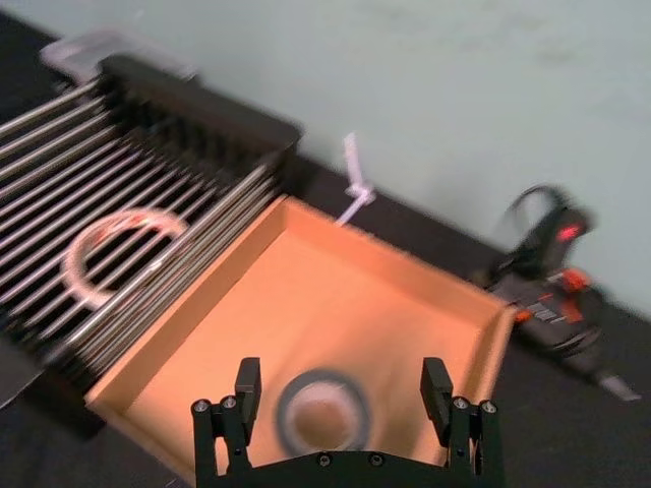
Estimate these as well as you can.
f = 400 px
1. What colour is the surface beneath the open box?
Black
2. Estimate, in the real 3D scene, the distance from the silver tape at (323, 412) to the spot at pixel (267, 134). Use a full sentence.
The estimated distance from the spot at pixel (267, 134) to the silver tape at (323, 412) is 8 in.
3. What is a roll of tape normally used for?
Sticking
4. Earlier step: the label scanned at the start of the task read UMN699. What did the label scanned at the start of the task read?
The label read UMN699.
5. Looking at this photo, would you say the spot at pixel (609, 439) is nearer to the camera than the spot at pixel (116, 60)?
yep
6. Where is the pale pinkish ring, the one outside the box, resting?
On the metal rods
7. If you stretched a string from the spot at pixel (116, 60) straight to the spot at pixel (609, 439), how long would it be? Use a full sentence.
From the spot at pixel (116, 60) to the spot at pixel (609, 439) it is 20 in.
